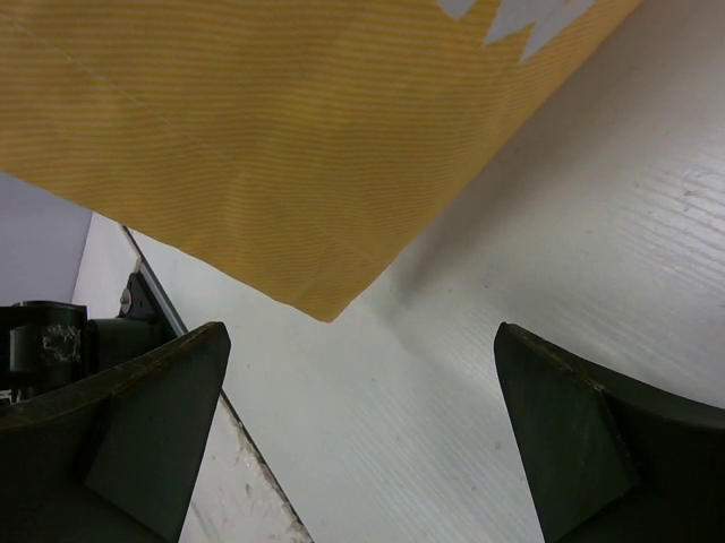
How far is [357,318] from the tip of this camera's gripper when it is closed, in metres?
0.119

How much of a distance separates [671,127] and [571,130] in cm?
3.6

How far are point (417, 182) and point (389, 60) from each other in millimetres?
47

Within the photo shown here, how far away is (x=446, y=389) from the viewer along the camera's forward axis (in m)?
0.222

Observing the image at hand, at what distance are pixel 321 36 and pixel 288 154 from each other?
36 millimetres

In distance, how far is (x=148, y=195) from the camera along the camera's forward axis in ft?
0.463

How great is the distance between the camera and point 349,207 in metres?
0.160

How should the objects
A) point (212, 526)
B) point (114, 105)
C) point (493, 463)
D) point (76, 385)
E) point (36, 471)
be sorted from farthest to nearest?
1. point (212, 526)
2. point (493, 463)
3. point (114, 105)
4. point (76, 385)
5. point (36, 471)

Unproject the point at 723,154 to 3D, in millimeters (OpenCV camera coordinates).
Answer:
(126, -40, 152)

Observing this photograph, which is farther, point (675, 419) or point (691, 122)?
point (691, 122)

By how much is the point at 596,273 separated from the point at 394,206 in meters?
0.086

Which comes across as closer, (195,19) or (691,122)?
(195,19)

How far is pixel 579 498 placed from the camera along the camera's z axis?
0.091 m

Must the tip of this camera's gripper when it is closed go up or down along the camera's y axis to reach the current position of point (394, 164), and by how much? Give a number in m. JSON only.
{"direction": "up", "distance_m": 0.056}

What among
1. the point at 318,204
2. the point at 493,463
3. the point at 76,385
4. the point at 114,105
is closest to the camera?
the point at 76,385

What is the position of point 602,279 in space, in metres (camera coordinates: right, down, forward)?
(0.097, 0.004, 0.176)

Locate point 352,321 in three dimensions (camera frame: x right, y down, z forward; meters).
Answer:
(-0.003, 0.032, 0.271)

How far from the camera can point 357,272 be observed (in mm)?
188

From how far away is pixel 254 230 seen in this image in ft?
0.518

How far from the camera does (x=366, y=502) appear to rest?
254 mm

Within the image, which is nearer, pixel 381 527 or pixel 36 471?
pixel 36 471

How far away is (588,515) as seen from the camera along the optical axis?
8.7cm

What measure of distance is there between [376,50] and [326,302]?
0.356ft

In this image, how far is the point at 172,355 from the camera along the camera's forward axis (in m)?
0.110

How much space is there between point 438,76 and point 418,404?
0.163 metres

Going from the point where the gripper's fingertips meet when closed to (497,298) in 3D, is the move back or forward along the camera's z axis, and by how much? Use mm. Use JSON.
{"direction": "forward", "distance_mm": 57}

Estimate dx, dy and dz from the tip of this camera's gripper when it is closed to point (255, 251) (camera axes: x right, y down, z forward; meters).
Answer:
(-0.038, -0.027, 0.016)
